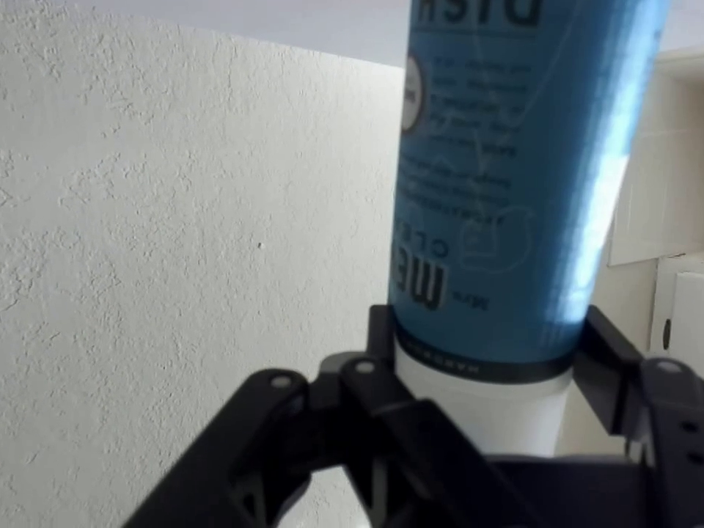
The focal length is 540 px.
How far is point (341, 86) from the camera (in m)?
0.555
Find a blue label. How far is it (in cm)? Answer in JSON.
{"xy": [527, 70], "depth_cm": 10.0}
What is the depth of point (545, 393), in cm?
11.4
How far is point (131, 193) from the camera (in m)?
0.440
